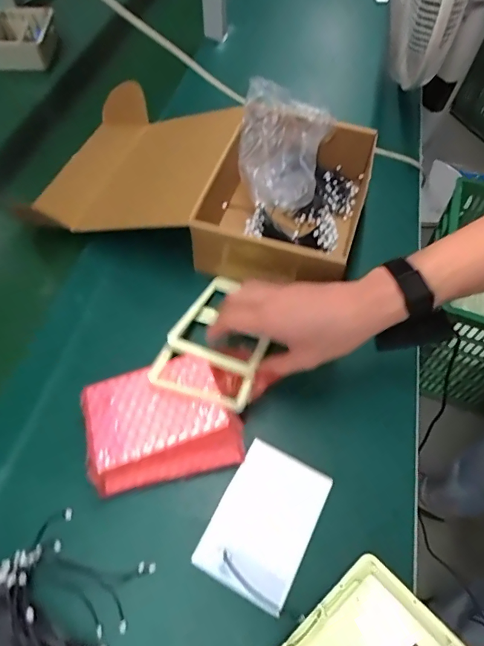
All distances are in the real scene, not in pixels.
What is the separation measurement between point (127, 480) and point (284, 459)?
154mm

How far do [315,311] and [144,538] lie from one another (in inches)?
10.28

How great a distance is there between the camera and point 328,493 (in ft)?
1.41

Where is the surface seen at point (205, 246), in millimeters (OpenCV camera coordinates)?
(-45, -94, 537)

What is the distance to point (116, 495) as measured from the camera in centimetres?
41.9

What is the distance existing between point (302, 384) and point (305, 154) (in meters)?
0.32

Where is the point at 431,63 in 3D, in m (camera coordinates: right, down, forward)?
(0.278, -0.380, 0.622)

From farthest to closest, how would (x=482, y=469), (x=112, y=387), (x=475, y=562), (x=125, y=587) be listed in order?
1. (x=475, y=562)
2. (x=482, y=469)
3. (x=112, y=387)
4. (x=125, y=587)

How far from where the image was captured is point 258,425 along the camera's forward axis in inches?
18.07

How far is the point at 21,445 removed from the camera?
1.503ft

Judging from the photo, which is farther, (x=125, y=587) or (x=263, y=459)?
(x=263, y=459)

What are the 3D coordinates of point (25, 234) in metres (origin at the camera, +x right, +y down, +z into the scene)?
(-0.311, -0.127, 0.629)

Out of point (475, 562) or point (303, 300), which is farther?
point (475, 562)

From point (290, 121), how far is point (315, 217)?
0.14 metres

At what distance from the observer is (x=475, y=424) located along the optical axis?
1233 millimetres

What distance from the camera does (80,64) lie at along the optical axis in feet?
2.77

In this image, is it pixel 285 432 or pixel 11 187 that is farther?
pixel 11 187

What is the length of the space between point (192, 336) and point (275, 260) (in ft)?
0.49

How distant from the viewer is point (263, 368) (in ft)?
1.47

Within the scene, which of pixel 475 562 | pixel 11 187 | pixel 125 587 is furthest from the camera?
pixel 475 562

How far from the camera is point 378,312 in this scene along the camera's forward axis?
38.8 cm

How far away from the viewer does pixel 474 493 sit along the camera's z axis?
88.1cm

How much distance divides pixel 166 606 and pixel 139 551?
1.98 inches
